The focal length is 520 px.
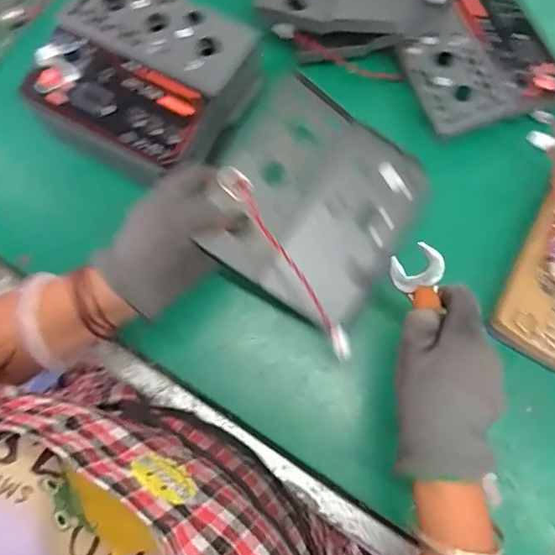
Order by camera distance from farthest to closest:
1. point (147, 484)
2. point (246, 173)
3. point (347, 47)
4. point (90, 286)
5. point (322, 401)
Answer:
point (347, 47) > point (322, 401) > point (246, 173) > point (90, 286) > point (147, 484)

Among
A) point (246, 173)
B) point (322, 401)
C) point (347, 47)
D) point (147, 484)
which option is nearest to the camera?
point (147, 484)

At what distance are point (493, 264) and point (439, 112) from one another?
0.152m

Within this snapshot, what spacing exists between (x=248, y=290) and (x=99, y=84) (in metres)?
0.212

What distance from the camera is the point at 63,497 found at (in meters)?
0.254

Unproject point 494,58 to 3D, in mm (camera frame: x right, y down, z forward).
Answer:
(210, -211, 472)

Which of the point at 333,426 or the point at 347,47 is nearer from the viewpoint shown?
the point at 333,426

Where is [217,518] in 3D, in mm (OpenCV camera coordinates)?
(-30, 120, 273)

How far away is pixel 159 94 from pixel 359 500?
368 millimetres

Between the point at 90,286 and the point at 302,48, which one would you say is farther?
the point at 302,48

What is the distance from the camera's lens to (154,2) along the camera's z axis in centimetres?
43.7

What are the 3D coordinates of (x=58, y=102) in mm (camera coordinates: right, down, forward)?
(-183, -148, 435)

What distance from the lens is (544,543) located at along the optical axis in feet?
1.343

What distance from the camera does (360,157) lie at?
0.414 m

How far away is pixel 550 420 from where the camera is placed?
42.9 cm

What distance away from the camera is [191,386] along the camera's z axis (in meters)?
0.452

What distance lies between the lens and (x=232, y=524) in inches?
10.81

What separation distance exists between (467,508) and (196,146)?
318 mm

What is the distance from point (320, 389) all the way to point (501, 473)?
0.530 ft

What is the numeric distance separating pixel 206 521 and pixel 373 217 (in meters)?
0.255

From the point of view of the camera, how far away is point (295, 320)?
17.67 inches

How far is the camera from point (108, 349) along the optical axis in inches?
17.86

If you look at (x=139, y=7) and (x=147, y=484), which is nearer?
(x=147, y=484)
